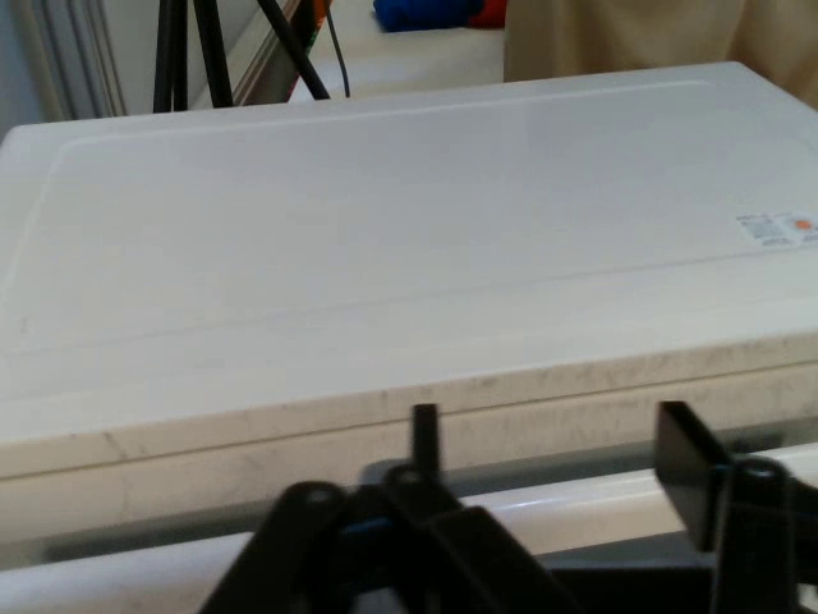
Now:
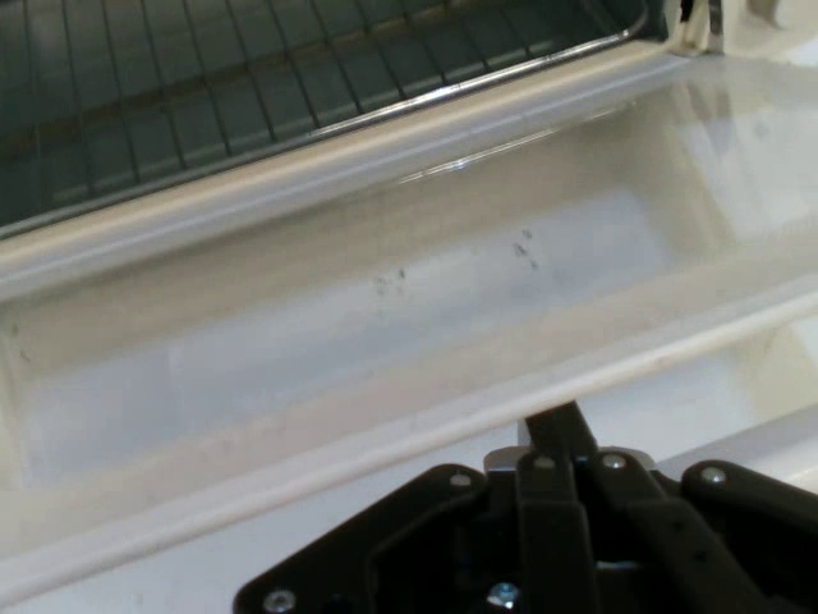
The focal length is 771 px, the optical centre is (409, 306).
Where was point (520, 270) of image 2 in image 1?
out of view
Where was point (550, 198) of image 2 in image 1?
out of view
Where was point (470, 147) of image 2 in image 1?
out of view
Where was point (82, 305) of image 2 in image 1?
out of view
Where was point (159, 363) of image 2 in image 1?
out of view
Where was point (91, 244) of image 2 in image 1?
out of view
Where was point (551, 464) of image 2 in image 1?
on the gripper
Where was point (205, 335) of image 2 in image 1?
out of view
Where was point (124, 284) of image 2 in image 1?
out of view
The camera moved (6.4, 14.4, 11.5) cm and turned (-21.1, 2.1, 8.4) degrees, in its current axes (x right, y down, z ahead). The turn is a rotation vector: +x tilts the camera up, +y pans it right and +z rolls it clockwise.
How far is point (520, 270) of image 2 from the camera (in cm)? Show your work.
Same point in image 1: out of view, so can't triangulate
Depth by eye ~ 37.2 cm
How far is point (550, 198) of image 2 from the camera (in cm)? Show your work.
Same point in image 1: out of view, so can't triangulate
Depth by eye ~ 39.5 cm
